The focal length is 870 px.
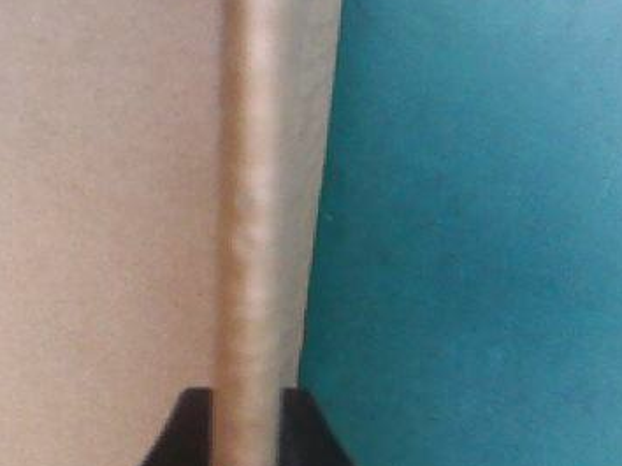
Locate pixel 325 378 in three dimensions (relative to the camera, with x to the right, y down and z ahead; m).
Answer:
(0.003, 0.031, 0.187)

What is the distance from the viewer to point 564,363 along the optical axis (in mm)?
176

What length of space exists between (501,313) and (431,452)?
0.111 feet

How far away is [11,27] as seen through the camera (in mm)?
169

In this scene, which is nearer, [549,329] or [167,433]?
[167,433]

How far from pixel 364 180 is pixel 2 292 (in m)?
0.08

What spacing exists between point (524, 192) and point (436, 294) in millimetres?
26

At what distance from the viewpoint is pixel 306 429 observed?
10.5cm

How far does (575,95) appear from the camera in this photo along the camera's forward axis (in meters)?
0.16

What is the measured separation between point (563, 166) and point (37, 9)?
0.11m

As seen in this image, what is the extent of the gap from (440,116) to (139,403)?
3.41 inches

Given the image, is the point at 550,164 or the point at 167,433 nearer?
the point at 167,433

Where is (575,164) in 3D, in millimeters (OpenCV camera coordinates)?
(49, -13, 167)

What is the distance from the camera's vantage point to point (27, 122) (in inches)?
6.82

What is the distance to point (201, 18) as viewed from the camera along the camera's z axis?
16.5 cm

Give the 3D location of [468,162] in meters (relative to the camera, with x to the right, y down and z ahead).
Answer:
(0.030, -0.014, 0.171)

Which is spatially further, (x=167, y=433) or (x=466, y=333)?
(x=466, y=333)

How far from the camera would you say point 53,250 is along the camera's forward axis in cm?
17.9

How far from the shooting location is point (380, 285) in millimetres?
180

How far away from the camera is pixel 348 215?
178mm
